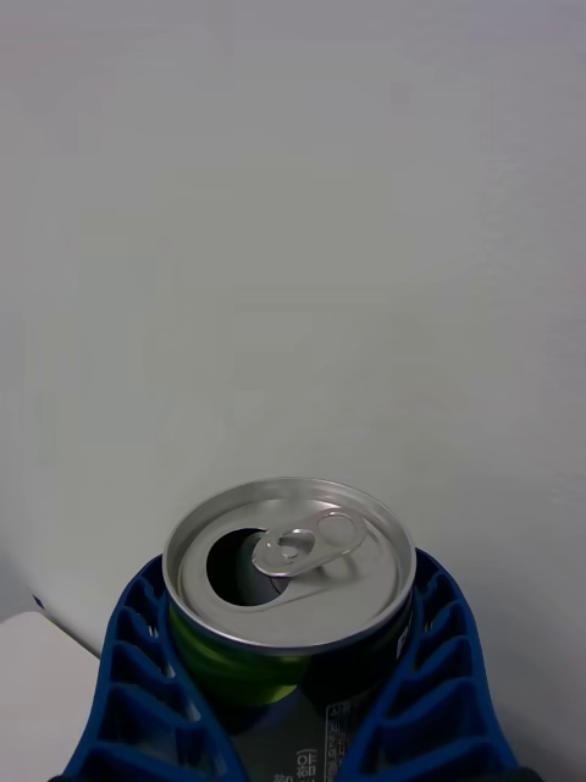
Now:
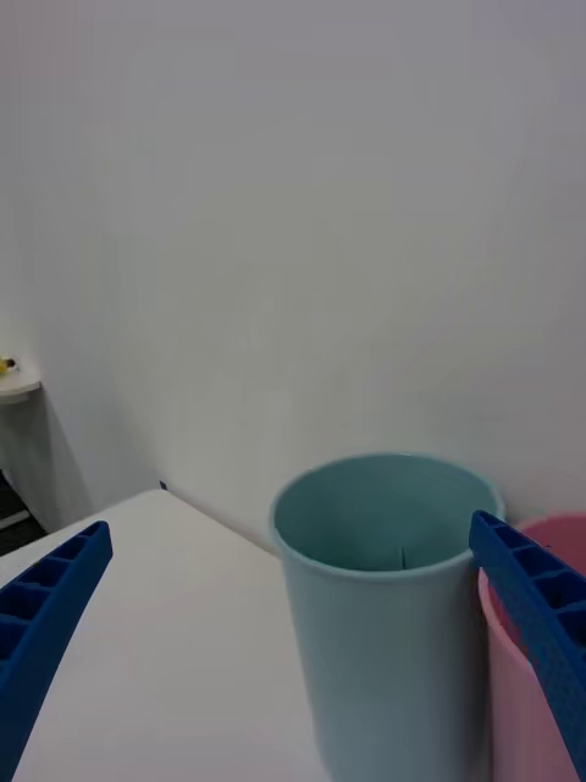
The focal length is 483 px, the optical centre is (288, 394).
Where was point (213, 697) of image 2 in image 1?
out of view
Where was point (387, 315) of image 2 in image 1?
[298, 446]
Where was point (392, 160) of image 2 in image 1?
[274, 177]
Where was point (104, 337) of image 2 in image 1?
out of view
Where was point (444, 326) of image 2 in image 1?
[403, 478]
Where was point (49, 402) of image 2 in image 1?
out of view
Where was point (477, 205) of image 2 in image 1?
[455, 268]
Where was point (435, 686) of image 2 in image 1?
out of view
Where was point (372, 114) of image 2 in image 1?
[227, 87]
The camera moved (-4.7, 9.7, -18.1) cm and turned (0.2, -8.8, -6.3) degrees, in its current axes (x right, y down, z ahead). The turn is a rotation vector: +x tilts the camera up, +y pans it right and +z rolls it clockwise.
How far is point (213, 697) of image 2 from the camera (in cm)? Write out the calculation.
Same point in image 1: out of view, so can't triangulate
Depth ≈ 46.3 cm
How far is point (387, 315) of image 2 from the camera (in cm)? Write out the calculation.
Same point in image 1: (298, 446)
Lens distortion: small
Corrected for the turn = (298, 446) rotated by (-0.2, 8.8, 6.3) degrees = (367, 453)
Parallax in y = 453 - 315 = 138 px
Pixels from centre = 453 - 394 = 59 px
Depth = (focal length * move down - pixels from centre * move ahead) / parallax = (483 * 9.7 - 59 * (-18.1)) / 138 = (4685.1 - (-1067.9)) / 138 = 5753 / 138 = 41.7 cm
